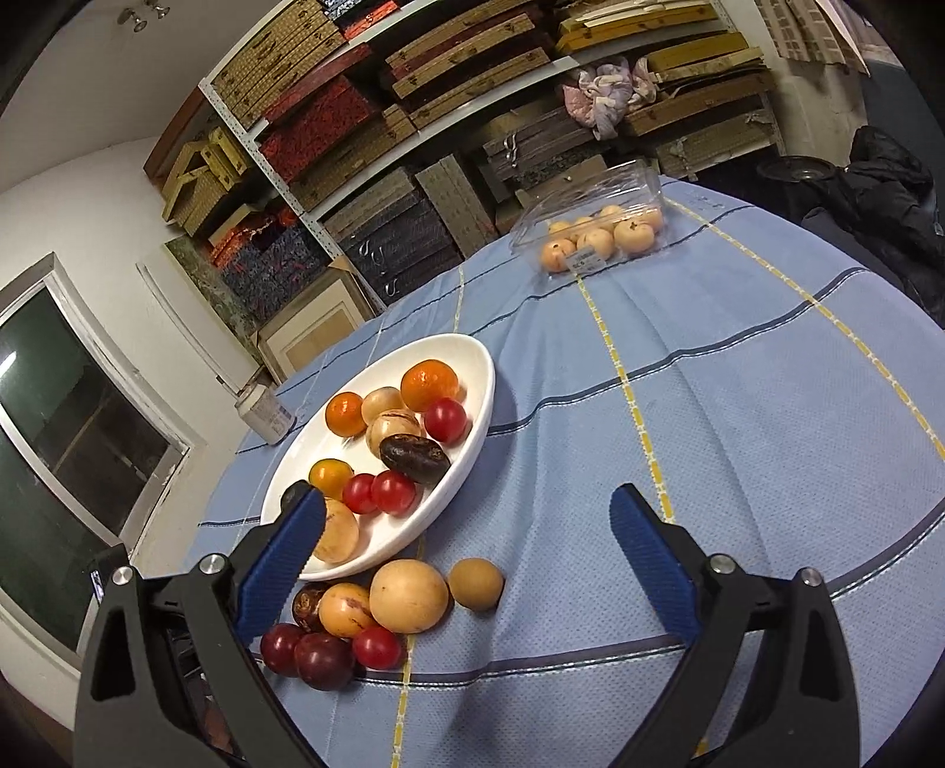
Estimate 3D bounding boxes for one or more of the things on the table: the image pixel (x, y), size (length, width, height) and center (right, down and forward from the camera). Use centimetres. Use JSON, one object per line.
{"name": "brown round fruit", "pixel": [477, 584], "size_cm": [2.6, 2.2, 2.2], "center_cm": [0.5, 10.3, 16.4]}
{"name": "brown round fruit", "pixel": [407, 596], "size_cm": [4.3, 3.2, 3.2], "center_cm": [-3.1, 11.8, 16.9]}

